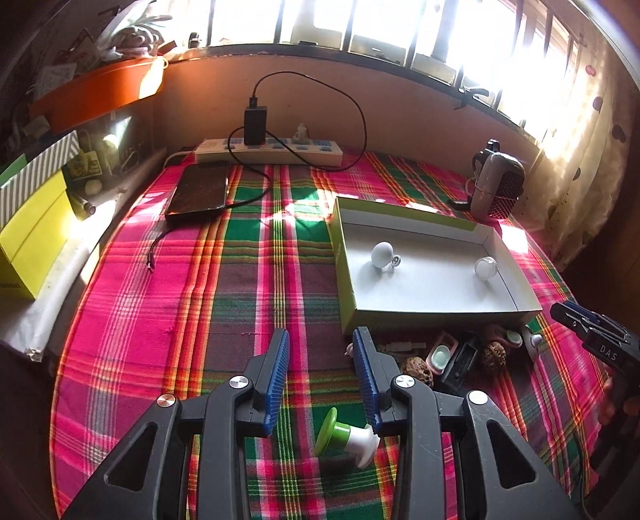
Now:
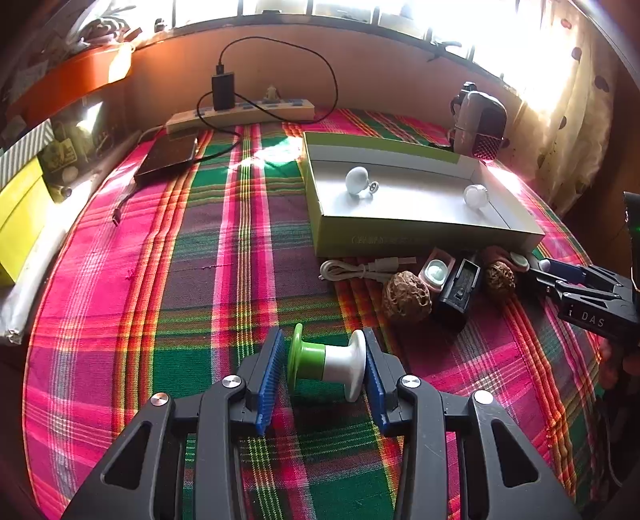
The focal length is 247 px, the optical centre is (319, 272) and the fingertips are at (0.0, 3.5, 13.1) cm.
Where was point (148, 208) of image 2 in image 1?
[182, 256]
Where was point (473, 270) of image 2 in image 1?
[471, 352]
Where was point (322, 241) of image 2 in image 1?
[351, 325]
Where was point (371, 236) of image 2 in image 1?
[391, 322]
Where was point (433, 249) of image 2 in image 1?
[441, 332]
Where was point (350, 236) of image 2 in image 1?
[374, 321]
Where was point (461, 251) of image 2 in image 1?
[465, 332]
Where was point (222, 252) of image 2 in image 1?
[259, 320]
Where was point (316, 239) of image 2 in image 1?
[345, 321]
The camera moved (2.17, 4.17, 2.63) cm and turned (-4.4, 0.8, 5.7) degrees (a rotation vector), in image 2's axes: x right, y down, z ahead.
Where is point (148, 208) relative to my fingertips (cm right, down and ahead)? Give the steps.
Same point in image 1: (182, 256)
Lens distortion: too large to triangulate
Estimated depth ≈ 18.7 cm
Right of the camera ≈ -16.2 cm
Down from the camera ≈ -6.0 cm
From the fingertips = (right, down, depth) - fingertips = (-16.2, -6.0, 18.7) - (0.0, 3.5, 13.1) = (-16.2, -9.5, 5.6) cm
Is that point where the fingertips would close? no
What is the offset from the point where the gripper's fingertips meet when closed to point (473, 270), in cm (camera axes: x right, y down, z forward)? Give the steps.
Same point in image 1: (471, 352)
Lens distortion: too large to triangulate
Estimated depth ≈ 14.5 cm
Right of the camera ≈ 10.5 cm
Down from the camera ≈ -0.1 cm
From the fingertips = (right, down, depth) - fingertips = (10.5, -0.1, 14.5) - (0.0, 3.5, 13.1) = (10.5, -3.6, 1.4) cm
Is that point where the fingertips would close? no
